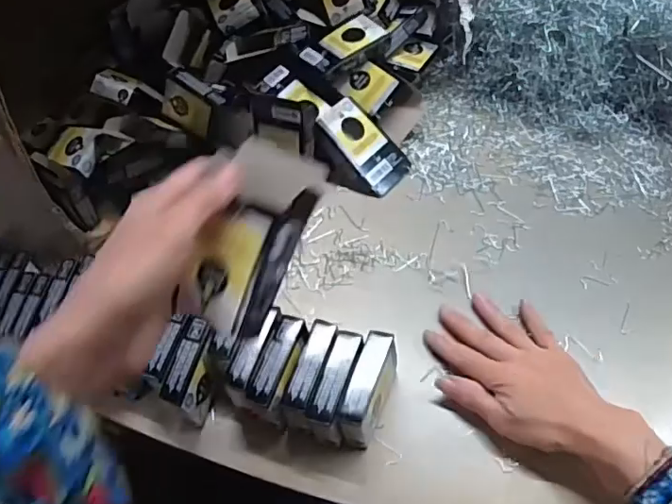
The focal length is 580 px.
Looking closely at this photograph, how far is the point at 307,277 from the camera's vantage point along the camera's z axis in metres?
0.516

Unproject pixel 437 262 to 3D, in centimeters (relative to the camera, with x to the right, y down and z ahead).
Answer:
(9.1, 1.0, 51.4)

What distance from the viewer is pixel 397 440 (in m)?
0.422

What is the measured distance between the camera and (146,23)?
0.625 meters

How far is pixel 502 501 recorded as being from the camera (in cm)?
38.2

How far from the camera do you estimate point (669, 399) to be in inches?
16.21

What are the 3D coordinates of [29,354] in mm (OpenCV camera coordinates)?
(-147, 43, 240)

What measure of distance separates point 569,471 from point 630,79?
0.444 metres

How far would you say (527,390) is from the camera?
39.5 centimetres

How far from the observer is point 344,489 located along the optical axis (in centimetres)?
40.7

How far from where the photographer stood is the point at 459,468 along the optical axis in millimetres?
401

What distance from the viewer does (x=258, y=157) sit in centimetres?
31.2

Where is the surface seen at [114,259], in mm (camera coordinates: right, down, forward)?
(-106, 2, 261)
